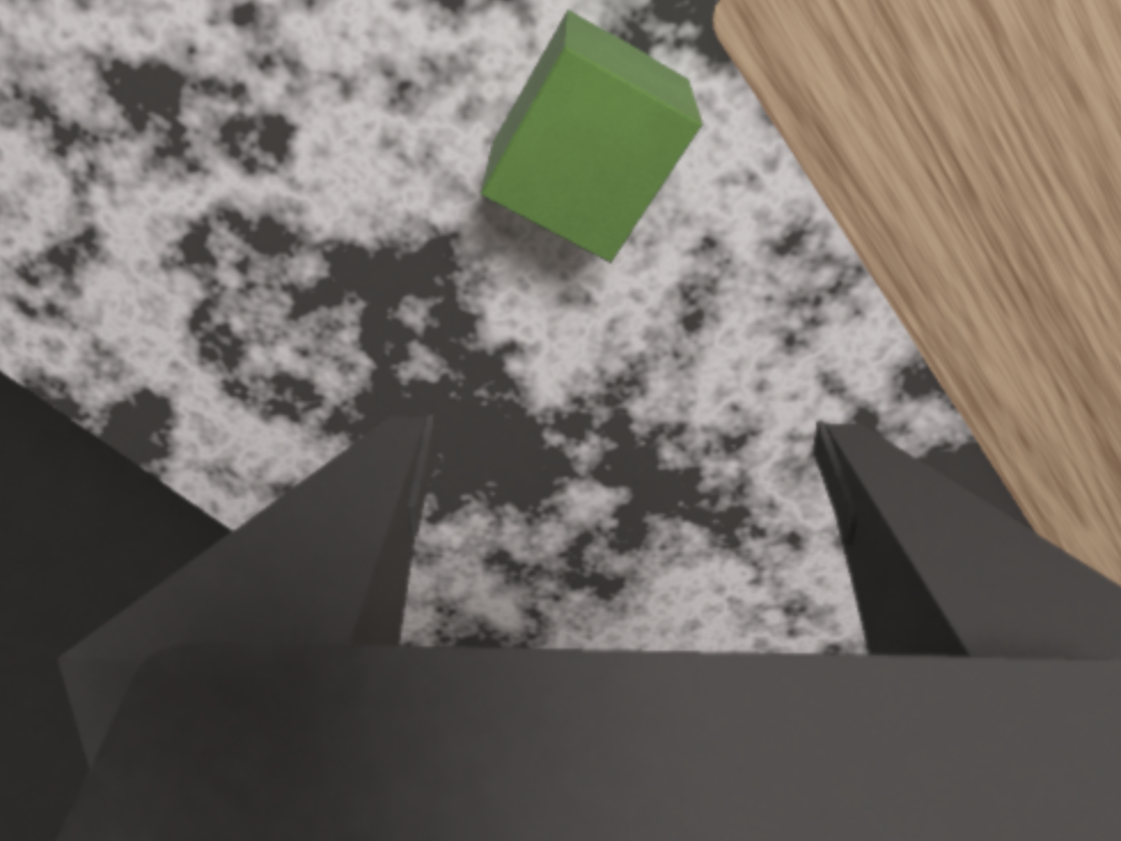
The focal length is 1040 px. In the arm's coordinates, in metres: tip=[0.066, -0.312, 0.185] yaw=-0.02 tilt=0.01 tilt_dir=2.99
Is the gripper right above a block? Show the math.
Block: at (590, 138)
Going straight down, the gripper lands at: (607, 151)
Error right in the image: about -0.004 m
Error up in the image: about 0.003 m
Image right, in the arm's axes = (cos(yaw), sin(yaw)) = (cos(-0.02), sin(-0.02)) = (1.000, -0.020)
Image up, in the arm's axes = (-sin(yaw), cos(yaw)) = (0.020, 1.000)
Move = error right * image right + error up * image up = -0.004 * (1.000, -0.020) + 0.003 * (0.020, 1.000) = (-0.004, 0.003) m
Target = tip + move = (0.066, -0.312) + (-0.004, 0.003) = (0.062, -0.309) m
Length of the move = sqrt((-0.004)^2 + 0.003^2) = 0.005 m
Lined up (within 0.02 m)? 0.005 < 0.02, so yes
